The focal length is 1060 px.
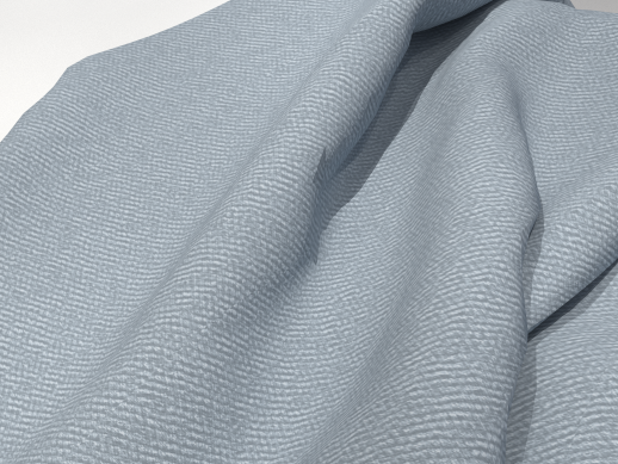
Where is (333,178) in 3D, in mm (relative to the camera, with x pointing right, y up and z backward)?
(32, 73, -1452)

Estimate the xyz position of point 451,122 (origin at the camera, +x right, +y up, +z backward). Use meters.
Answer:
(0.19, 0.15, -1.44)

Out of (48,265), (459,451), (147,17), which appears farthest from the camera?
(147,17)

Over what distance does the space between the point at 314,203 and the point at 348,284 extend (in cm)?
11

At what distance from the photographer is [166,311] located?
122 cm

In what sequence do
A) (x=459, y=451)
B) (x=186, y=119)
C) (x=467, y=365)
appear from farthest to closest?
(x=186, y=119)
(x=467, y=365)
(x=459, y=451)

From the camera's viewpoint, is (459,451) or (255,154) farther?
(255,154)

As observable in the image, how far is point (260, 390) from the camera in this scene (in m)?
1.22

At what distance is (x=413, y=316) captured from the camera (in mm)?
1150

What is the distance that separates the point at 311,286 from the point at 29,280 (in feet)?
1.29

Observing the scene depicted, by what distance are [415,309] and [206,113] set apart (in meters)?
0.63

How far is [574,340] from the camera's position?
1.18 metres

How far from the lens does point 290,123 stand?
1398mm

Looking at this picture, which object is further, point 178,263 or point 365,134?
point 365,134

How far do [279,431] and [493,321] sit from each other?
0.27 metres

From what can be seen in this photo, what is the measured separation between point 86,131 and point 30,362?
1.48 ft

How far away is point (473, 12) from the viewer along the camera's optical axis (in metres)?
1.72

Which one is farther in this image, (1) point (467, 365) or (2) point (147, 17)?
(2) point (147, 17)

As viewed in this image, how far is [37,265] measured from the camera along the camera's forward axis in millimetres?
1438

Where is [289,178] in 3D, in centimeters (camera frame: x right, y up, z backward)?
(-3, 7, -133)

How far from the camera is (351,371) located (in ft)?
4.00

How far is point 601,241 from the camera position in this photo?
50.3 inches

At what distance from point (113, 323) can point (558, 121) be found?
2.21 feet
